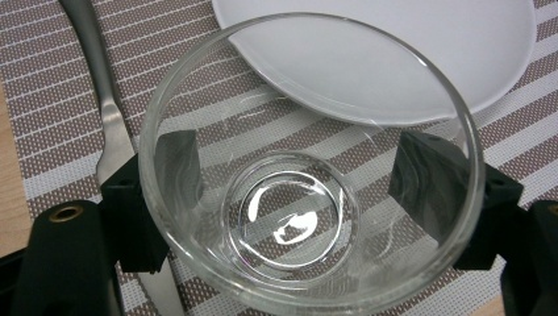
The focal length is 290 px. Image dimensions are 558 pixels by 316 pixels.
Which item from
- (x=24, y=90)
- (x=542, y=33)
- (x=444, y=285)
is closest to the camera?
(x=444, y=285)

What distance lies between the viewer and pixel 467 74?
0.538ft

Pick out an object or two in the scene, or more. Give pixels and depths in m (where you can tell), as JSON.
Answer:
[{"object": "metal utensil", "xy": [99, 84], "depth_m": 0.153}, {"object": "plate", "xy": [462, 44], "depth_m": 0.176}, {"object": "clear empty glass", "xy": [309, 163]}]

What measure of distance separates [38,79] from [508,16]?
28.5 cm

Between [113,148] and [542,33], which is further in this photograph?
[542,33]

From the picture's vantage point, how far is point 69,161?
14.4cm

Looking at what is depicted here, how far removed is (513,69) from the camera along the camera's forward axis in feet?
0.53

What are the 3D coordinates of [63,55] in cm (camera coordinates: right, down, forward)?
(-12.7, -6.0, 16.7)

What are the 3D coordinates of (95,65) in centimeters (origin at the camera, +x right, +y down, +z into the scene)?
(-10.2, -5.2, 15.7)

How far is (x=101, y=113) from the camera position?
0.488 feet

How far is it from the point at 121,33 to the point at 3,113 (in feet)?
0.25

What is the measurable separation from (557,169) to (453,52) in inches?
3.40

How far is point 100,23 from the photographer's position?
17.6 centimetres

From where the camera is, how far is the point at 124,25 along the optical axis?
17.6 centimetres

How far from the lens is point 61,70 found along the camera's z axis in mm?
163

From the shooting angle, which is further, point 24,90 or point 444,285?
point 24,90

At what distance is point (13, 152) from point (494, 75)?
0.26m

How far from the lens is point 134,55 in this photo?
0.553 feet
